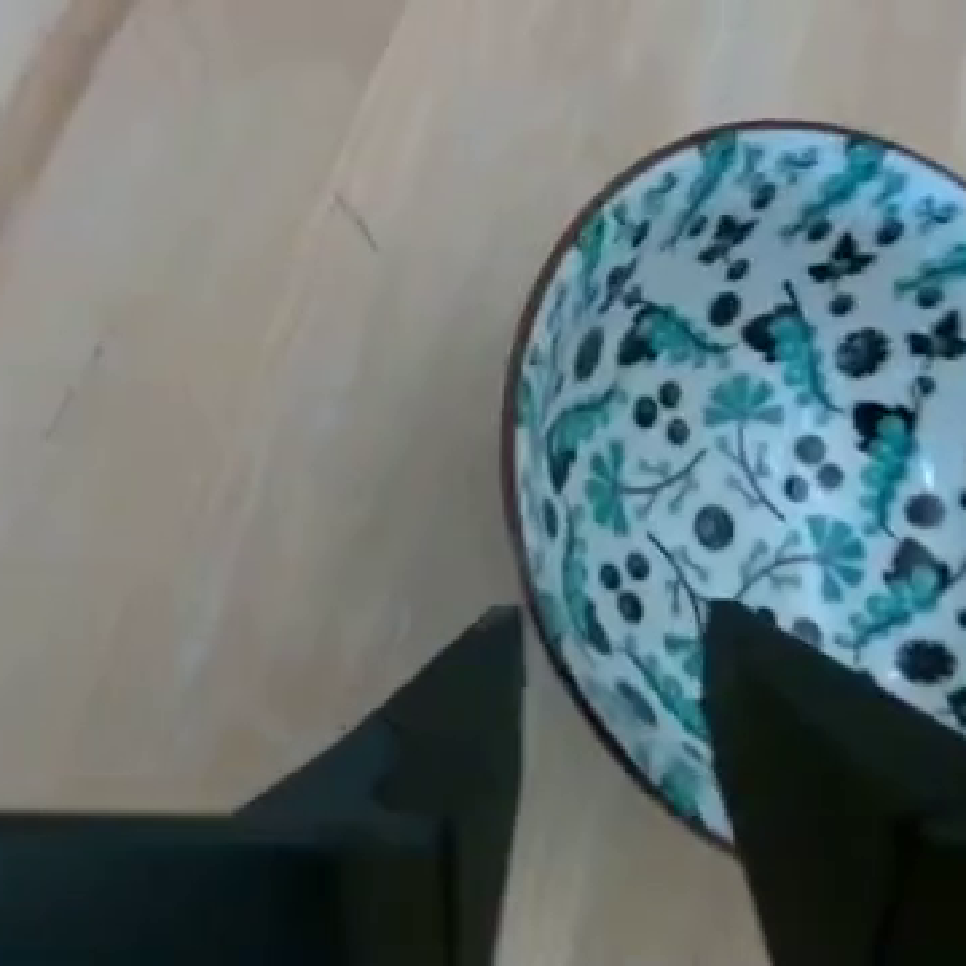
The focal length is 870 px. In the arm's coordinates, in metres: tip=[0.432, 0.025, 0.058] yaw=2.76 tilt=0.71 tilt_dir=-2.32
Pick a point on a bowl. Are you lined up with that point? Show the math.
Bowl: at (825, 430)
Where the gripper would land if it went straight down: (487, 674)
Error right in the picture: about 0.065 m
Error up in the picture: about 0.049 m
Picture right, in the arm's axes = (cos(yaw), sin(yaw)) = (cos(2.76), sin(2.76)) = (-0.928, 0.372)
Picture up, in the arm's axes = (-sin(yaw), cos(yaw)) = (-0.372, -0.928)
Move = error right * picture right + error up * picture up = 0.065 * (-0.928, 0.372) + 0.049 * (-0.372, -0.928) = (-0.079, -0.021) m
Goal = tip + move = (0.432, 0.025) + (-0.079, -0.021) = (0.353, 0.004) m
Distance to move = sqrt((-0.079)^2 + (-0.021)^2) = 0.082 m
Lined up (within 0.02 m)? 0.082 >= 0.02, so no
